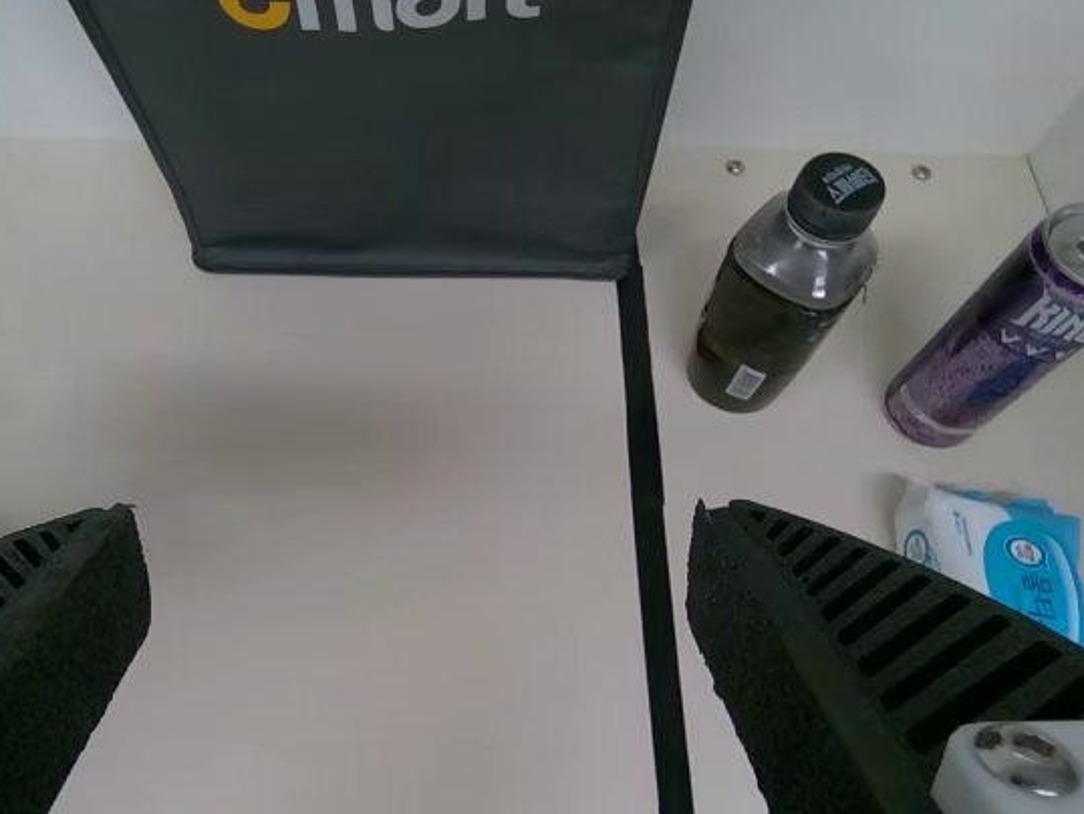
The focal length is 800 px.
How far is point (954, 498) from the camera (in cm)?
42.5
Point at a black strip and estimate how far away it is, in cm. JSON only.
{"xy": [653, 538], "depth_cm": 46.5}
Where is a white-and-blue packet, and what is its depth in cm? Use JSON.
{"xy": [998, 559], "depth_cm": 40.3}
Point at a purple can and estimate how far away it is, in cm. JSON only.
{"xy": [1008, 335], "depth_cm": 39.8}
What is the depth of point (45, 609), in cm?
8.6
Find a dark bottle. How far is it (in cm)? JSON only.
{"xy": [786, 295], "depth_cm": 39.9}
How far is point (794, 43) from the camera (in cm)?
52.5
